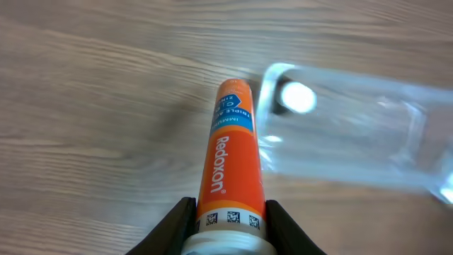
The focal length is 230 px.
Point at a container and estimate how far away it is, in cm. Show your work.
Position in the image: (354, 127)
Edges: (350, 181), (367, 76)
Apparent size = sqrt((367 - 350)**2 + (181 - 76)**2) = 106 px
True size ~ 18.0 cm
Depth = focal length * true size / apparent size = 230 * 18.0 / 106 = 39.1 cm
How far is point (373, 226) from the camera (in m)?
0.417
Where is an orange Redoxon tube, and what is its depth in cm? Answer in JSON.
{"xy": [231, 202], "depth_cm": 8.2}
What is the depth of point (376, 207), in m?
0.412
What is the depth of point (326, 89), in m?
0.368
